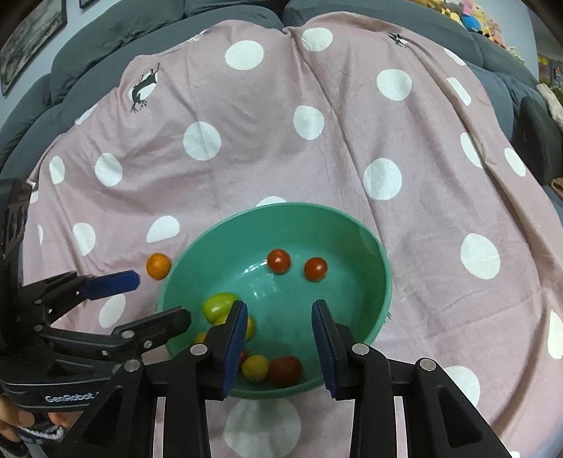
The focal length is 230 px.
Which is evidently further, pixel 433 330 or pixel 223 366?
pixel 433 330

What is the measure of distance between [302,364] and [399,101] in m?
0.41

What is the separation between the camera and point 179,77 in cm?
30.9

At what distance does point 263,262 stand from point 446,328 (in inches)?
9.11

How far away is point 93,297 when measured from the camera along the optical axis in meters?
0.13

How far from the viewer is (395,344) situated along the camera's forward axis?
0.18 m

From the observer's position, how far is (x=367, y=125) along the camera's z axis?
339mm

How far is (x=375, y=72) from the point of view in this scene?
0.32 m

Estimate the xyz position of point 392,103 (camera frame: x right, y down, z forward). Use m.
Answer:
(0.186, -0.217, 0.315)

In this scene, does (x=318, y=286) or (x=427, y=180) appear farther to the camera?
(x=427, y=180)

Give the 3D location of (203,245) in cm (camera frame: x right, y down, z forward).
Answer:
(-8.6, 1.7, 24.2)

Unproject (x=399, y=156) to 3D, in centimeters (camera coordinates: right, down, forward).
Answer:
(18.5, -11.8, 31.5)

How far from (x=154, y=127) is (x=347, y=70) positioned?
0.35 m

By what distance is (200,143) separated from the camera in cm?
35.5

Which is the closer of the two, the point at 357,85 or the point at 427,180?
the point at 427,180

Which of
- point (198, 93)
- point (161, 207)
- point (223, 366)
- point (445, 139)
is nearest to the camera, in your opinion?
point (223, 366)

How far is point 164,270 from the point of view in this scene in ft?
1.01

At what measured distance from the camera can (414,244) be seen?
0.27m

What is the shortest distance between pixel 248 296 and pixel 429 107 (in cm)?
40.5

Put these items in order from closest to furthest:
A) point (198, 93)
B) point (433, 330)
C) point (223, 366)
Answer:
point (223, 366) → point (433, 330) → point (198, 93)

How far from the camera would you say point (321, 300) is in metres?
0.11

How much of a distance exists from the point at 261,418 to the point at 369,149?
387mm

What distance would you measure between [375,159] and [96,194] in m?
0.53
